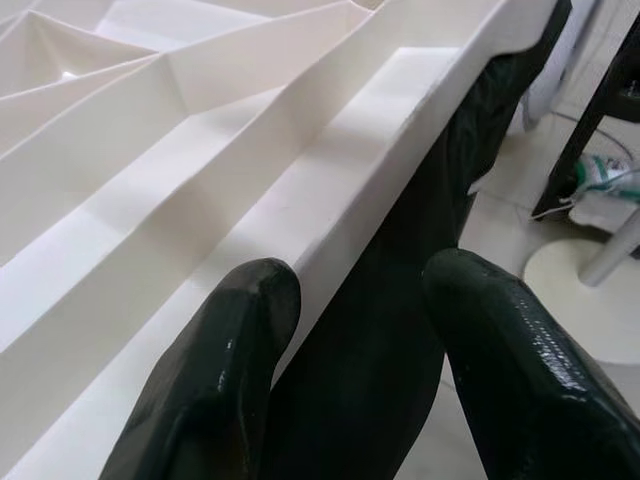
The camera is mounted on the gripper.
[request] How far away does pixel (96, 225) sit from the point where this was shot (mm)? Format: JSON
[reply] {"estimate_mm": 144}
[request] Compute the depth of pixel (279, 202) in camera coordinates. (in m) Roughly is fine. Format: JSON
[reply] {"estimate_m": 0.16}
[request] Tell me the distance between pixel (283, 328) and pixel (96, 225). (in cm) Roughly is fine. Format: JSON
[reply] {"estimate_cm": 10}
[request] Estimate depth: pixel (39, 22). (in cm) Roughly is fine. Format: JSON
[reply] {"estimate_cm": 17}
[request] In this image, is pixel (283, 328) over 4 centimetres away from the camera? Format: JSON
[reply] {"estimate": true}
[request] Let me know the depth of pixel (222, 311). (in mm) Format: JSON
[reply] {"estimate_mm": 68}
